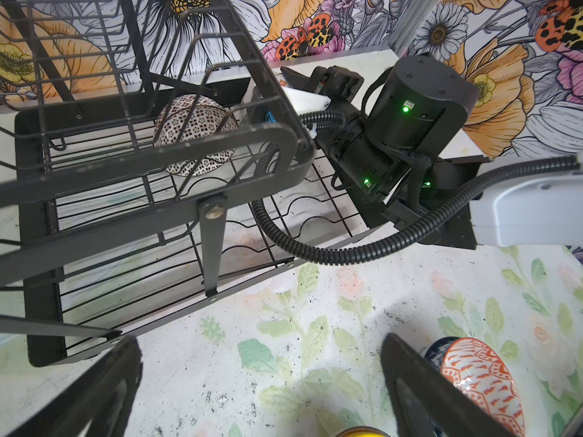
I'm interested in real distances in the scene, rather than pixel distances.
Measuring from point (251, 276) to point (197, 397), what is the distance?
0.138 meters

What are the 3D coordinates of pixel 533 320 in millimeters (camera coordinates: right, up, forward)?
(378, -150, 445)

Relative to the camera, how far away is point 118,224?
8.1 cm

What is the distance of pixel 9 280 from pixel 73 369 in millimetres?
247

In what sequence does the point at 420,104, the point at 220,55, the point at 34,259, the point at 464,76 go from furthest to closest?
the point at 464,76 > the point at 220,55 > the point at 420,104 > the point at 34,259

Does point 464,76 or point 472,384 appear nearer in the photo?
point 472,384

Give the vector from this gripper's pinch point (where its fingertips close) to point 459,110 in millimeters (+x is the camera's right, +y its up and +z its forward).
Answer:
(135, 123, 101)

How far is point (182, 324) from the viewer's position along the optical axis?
287mm

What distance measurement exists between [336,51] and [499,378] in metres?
0.669

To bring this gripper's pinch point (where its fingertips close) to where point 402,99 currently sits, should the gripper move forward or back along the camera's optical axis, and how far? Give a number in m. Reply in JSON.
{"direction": "forward", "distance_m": 0.107}

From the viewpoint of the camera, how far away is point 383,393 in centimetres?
33.0

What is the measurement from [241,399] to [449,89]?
0.343m

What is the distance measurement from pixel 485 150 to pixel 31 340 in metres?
0.870

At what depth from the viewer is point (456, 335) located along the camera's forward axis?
39.3 centimetres

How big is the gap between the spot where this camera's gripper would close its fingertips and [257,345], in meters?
0.233

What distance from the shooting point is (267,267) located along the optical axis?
337 millimetres

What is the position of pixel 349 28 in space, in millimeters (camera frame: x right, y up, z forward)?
(135, 427, 598)

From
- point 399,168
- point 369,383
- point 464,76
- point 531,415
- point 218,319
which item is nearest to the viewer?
point 399,168

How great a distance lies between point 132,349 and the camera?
0.083 meters

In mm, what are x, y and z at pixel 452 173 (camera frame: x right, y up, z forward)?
(148, 40, 248)

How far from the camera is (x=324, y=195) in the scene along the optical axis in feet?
1.340

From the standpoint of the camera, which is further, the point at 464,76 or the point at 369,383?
the point at 464,76

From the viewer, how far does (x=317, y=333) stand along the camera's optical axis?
1.090ft

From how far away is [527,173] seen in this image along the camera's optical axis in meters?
0.206

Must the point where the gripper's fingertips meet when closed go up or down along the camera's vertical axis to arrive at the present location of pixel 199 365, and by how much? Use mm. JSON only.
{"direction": "down", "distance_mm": 110}

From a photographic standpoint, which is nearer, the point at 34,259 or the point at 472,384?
the point at 34,259

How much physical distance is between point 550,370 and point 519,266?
0.483 feet
